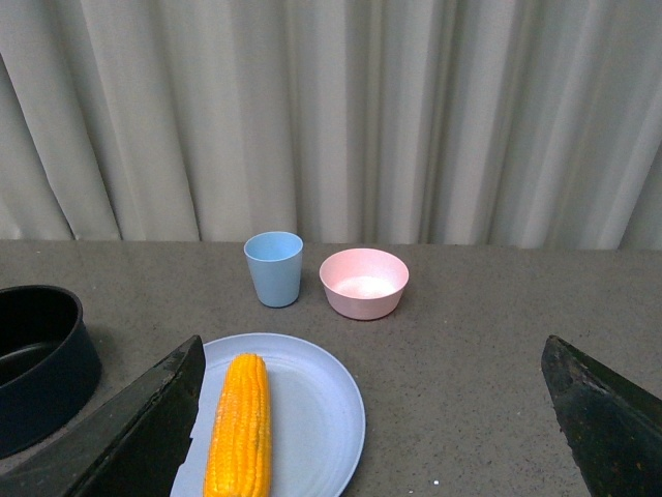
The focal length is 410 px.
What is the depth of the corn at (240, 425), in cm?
35.1
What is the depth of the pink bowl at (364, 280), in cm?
56.5
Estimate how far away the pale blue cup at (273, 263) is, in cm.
57.4
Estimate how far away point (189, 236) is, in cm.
72.9
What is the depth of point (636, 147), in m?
0.603
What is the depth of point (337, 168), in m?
0.653
